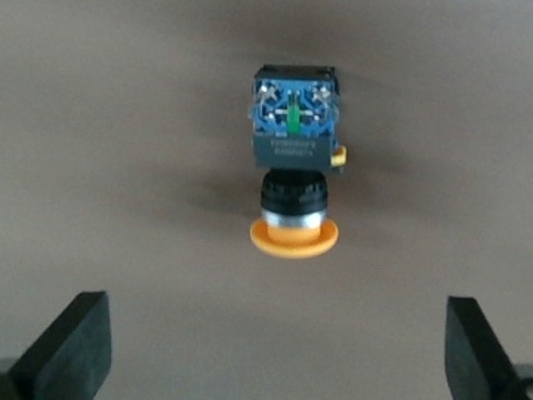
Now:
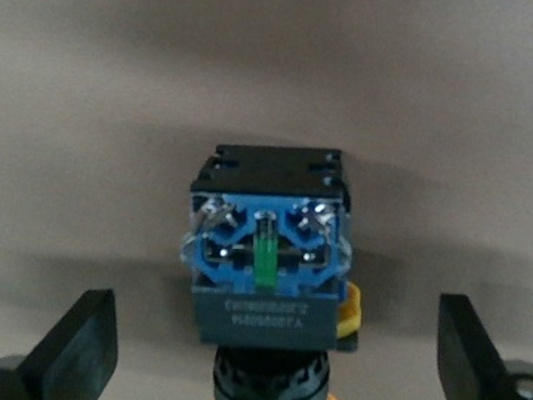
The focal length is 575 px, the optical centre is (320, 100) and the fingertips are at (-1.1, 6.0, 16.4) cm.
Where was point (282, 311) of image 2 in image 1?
[301, 146]
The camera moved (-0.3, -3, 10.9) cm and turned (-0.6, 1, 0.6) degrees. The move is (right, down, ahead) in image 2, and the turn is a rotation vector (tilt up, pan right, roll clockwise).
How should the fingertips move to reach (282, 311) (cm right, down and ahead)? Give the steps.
Match in image 1: (301, 146)
Lens distortion: small
Corrected for the turn = (301, 146) rotated by (0.6, -1, -0.6) degrees = (291, 140)
Parallax in y = 140 - 311 = -171 px
Pixels from centre = 140 - 100 = 40 px
Depth = (focal length · move down - pixels from centre · move ahead) / parallax = (575 · (-3) - 40 · 10.9) / (-171) = (-1725 - 436) / (-171) = -2161 / (-171) = 12.6 cm
Right of the camera = (x - centre x) · depth / focal length = (282 - 320) · 12.6 / 575 = -0.8 cm
Down from the camera = (y - centre y) · depth / focal length = (311 - 100) · 12.6 / 575 = 4.6 cm
Offset = (right, down, depth) - fingertips = (-0.8, 4.6, 12.6) - (-1.1, 6.0, 16.4) = (0.3, -1.4, -3.8) cm
If I closed now, would that point be between the fingertips? maybe
